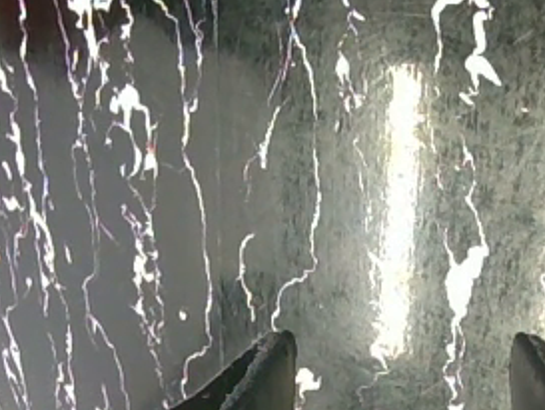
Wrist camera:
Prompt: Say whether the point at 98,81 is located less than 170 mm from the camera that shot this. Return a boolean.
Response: False

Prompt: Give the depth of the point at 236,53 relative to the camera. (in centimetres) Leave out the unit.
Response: 31.6

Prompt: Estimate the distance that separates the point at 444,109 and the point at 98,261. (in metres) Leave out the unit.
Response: 0.243

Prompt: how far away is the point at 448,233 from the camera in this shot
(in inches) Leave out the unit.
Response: 10.1

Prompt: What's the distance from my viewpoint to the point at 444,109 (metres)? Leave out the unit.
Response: 0.248

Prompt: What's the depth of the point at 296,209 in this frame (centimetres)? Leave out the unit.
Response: 31.0

